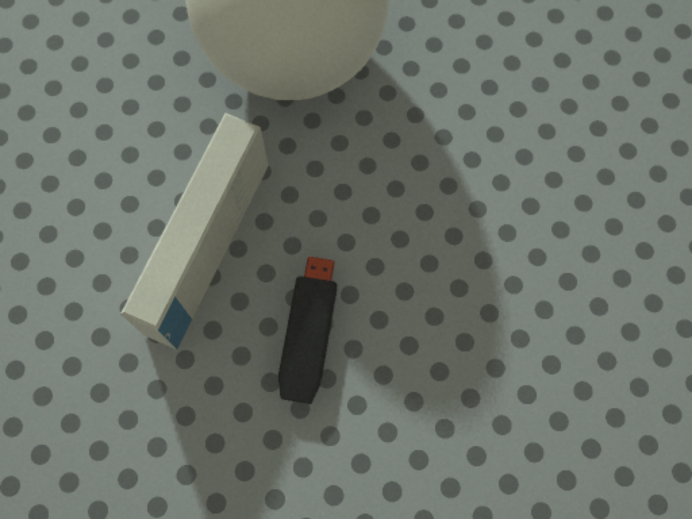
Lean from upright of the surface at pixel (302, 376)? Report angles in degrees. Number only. 87
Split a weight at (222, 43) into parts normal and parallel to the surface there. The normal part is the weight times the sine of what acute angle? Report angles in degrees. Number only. 21
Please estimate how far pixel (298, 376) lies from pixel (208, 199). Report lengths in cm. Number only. 5.6
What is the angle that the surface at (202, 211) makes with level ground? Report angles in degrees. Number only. 0
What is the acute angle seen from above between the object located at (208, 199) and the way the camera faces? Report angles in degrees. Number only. 22
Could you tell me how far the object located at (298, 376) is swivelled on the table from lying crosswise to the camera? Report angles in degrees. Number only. 81
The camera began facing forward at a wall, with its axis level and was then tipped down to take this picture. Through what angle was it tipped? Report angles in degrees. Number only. 74
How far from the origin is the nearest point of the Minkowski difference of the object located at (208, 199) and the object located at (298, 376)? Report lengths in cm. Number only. 2.4
